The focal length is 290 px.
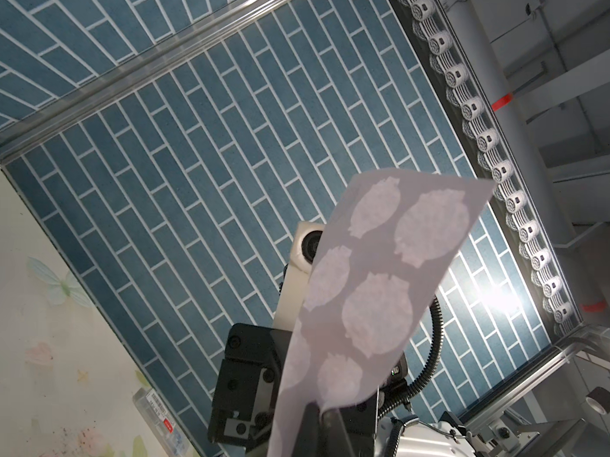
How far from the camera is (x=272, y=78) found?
649 mm

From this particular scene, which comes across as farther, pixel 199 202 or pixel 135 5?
pixel 199 202

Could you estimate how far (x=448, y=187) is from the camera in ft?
0.29

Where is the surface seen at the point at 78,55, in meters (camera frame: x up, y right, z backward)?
(0.269, -0.373, -0.519)

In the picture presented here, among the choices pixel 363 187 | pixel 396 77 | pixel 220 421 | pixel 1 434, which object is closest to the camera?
pixel 363 187

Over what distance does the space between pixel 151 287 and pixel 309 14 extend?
2.118ft

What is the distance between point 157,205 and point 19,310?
0.27 metres

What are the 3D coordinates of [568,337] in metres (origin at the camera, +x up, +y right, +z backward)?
(-0.259, 0.670, -0.695)

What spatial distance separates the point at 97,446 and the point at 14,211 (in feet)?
1.26

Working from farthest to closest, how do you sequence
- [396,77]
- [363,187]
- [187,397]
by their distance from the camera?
[396,77] → [187,397] → [363,187]

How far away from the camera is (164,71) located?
616 millimetres

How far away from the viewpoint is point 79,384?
0.43 metres

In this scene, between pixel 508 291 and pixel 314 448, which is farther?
pixel 508 291

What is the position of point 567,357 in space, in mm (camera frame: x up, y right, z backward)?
(-304, 661, -686)

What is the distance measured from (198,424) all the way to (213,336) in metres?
0.18

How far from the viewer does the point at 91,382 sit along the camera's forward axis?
0.46 metres

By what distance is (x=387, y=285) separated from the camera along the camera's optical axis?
0.09 meters

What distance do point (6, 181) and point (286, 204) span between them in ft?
1.59

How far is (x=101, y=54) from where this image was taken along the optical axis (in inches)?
21.38

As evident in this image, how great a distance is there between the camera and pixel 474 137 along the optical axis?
690 mm

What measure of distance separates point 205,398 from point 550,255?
0.88 m

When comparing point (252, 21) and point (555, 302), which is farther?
point (555, 302)

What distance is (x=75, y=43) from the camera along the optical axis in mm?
497
